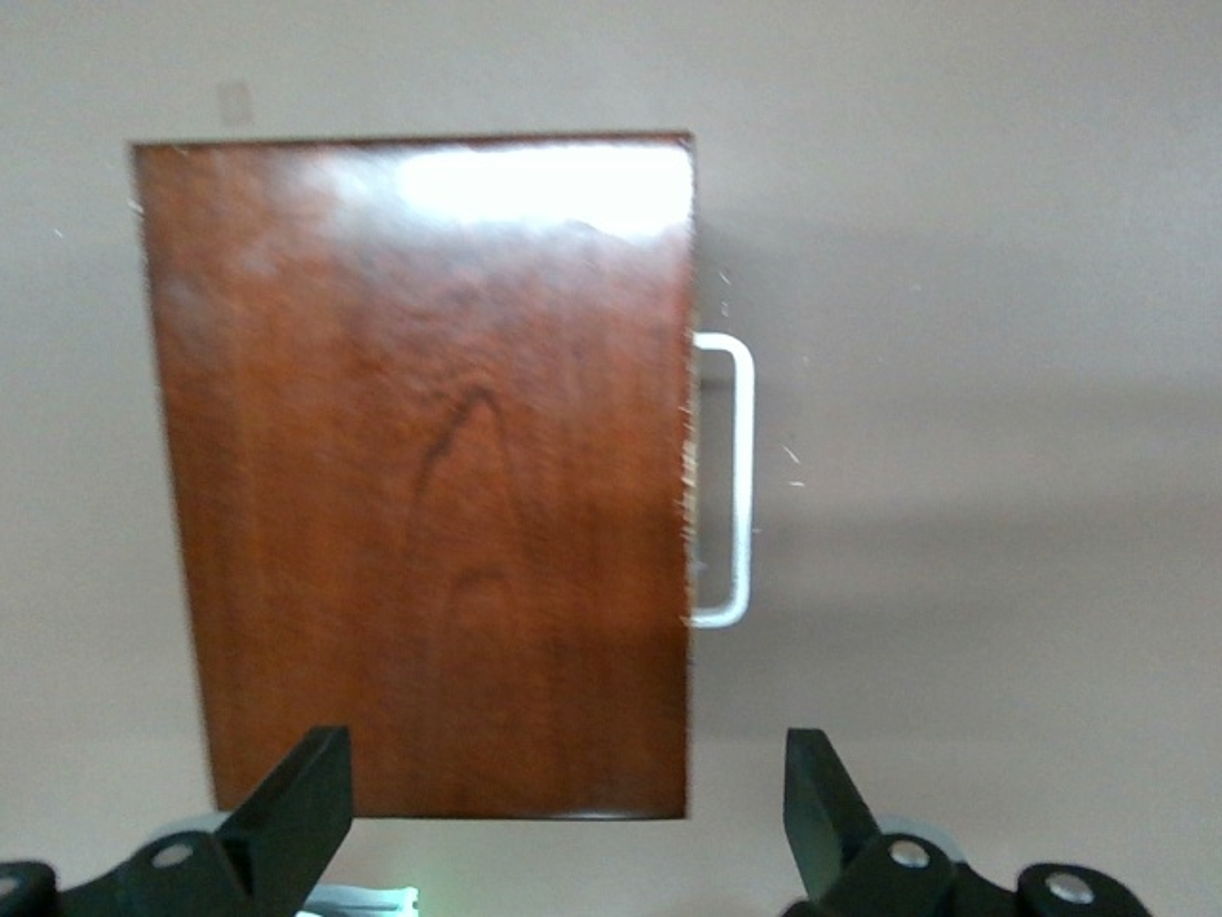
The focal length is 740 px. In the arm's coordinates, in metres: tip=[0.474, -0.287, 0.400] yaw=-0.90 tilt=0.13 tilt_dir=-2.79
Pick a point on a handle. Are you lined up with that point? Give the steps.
Handle: pixel (718, 616)
Spot straight below the gripper: (612, 507)
Error right in the picture ≈ 0.072 m
Error up in the picture ≈ -0.148 m
Picture right, in the arm's axes = (cos(yaw), sin(yaw)) = (cos(-0.90), sin(-0.90)) = (0.622, -0.783)
Picture up, in the arm's axes = (-sin(yaw), cos(yaw)) = (0.783, 0.622)
Move = error right · picture right + error up · picture up = 0.072 · (0.622, -0.783) + (-0.148) · (0.783, 0.622) = (-0.071, -0.148) m
New position = tip + move = (0.474, -0.287) + (-0.071, -0.148) = (0.403, -0.435) m
Length of the move = √((-0.071)² + (-0.148)²) = 0.164 m
Lined up (within 0.02 m)? 0.164 ≥ 0.02, so no
